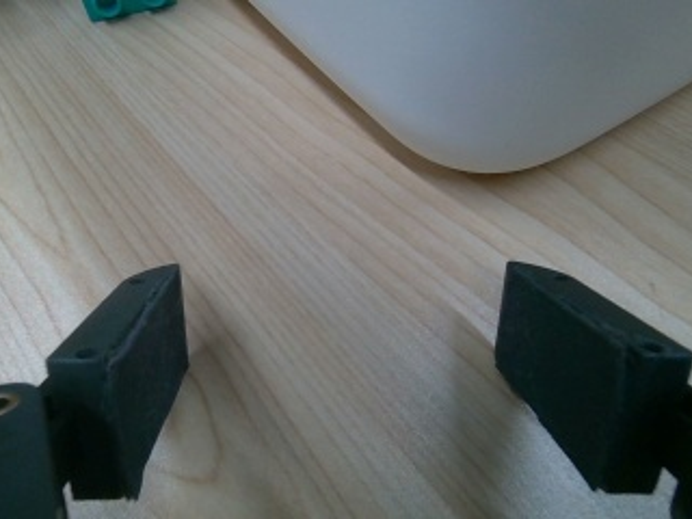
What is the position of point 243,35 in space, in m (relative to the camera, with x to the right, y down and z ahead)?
(-0.036, -0.078, 0.161)

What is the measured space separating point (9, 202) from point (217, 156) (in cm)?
5.7

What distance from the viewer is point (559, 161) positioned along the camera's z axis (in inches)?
5.56

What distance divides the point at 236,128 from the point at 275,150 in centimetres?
1.5

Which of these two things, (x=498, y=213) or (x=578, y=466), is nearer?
(x=578, y=466)

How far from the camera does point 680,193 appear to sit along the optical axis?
13.8 cm

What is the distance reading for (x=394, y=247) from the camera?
122mm

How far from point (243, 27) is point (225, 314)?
110 millimetres

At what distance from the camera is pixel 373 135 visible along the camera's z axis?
0.141 meters

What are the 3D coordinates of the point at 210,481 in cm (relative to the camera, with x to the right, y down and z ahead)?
(-2.7, 4.4, 9.1)

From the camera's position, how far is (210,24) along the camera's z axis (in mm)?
163

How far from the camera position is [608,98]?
12.4cm

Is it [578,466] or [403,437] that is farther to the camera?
[403,437]

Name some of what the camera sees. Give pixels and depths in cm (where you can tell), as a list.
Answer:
- white bin (513, 74): 10.4 cm
- green plastic block (128, 7)

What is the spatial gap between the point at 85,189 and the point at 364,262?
79 mm

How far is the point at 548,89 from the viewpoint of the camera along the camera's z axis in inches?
4.33

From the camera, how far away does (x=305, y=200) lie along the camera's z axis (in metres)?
0.127
